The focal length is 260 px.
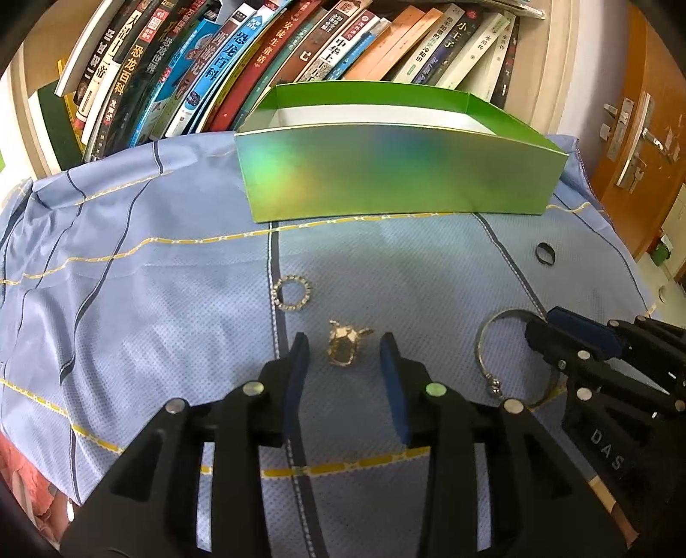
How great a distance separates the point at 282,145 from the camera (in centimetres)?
14.5

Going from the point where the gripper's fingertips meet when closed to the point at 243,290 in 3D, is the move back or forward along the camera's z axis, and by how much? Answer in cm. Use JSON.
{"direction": "forward", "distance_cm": 2.0}

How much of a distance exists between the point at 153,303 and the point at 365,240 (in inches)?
5.96

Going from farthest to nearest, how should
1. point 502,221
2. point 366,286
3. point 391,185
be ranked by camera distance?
1. point 502,221
2. point 391,185
3. point 366,286

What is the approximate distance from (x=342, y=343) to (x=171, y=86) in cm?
37.1

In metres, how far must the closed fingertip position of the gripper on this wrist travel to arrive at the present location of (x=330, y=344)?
0.006

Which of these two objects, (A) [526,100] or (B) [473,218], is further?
(A) [526,100]

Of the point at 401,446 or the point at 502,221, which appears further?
the point at 502,221

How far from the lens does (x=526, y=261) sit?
0.170 m

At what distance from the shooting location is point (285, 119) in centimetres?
30.1

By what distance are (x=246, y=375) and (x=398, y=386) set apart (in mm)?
76

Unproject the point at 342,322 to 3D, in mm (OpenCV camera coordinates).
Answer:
(0, 27, 139)

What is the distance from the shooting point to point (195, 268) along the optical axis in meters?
0.161

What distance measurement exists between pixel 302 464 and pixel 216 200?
21.8cm

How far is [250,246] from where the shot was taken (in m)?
0.176

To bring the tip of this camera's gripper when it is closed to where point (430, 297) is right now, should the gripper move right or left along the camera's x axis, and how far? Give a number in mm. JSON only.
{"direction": "right", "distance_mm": 52}

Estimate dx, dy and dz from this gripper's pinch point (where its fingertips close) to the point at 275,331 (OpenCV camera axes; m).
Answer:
(-0.036, -0.004, 0.004)

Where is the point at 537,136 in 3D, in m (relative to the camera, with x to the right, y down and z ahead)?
(0.199, -0.140, 0.189)

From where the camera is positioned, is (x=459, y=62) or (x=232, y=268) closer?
(x=232, y=268)

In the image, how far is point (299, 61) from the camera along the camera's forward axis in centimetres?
24.8

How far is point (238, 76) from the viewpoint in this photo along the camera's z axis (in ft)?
0.810

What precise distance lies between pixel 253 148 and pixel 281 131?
2.1cm

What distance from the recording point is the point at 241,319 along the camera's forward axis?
5.45 inches

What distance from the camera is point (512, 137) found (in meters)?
0.229

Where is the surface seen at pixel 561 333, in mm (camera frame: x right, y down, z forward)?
(113, 31, 99)

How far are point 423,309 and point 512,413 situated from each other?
0.088 m

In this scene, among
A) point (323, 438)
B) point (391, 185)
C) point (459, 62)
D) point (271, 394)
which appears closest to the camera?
point (271, 394)
